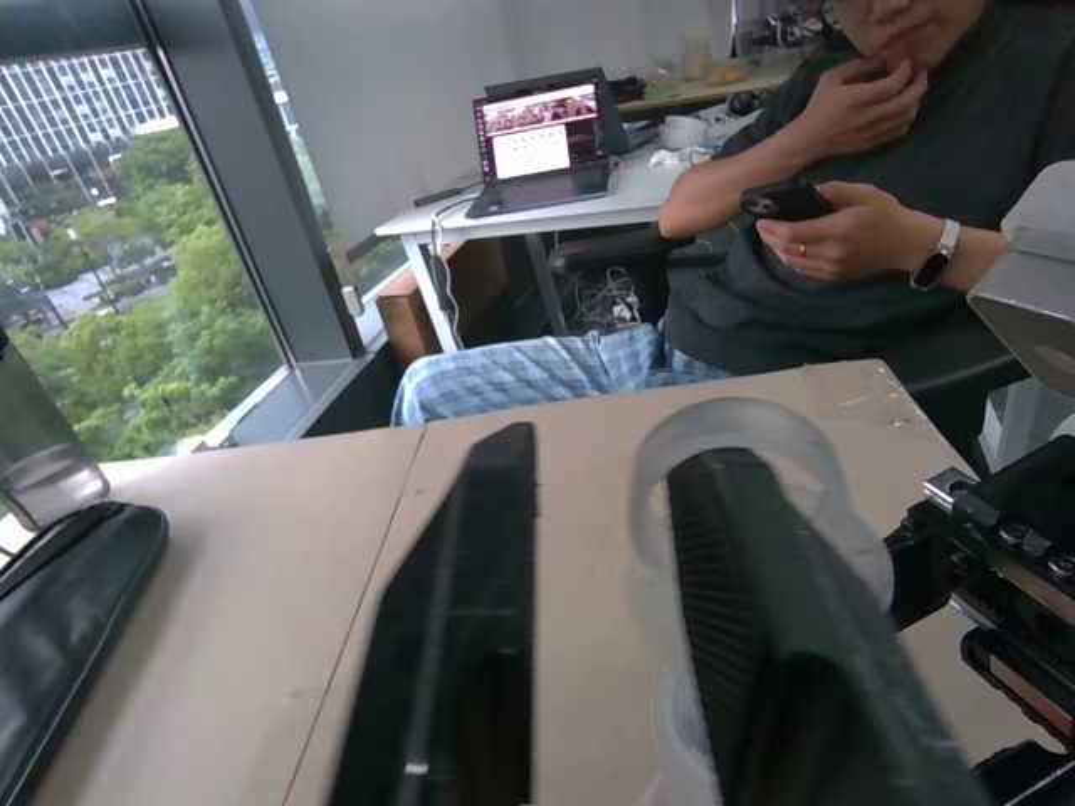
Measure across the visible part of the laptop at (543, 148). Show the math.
Actual size ≈ 29.9 cm
Opposite edges: (481, 158), (603, 139)
Apparent size = √((603 - 481)² + (158 - 139)²) = 123 px
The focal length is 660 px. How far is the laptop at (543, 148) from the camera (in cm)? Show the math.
Depth = focal length × actual size / apparent size = 660 × 29.9 / 123 = 160.4 cm
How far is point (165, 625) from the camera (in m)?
0.446
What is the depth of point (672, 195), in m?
1.008
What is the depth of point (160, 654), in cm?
42.3
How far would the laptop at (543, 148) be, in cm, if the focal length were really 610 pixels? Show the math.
Depth = focal length × actual size / apparent size = 610 × 29.9 / 123 = 148.3 cm
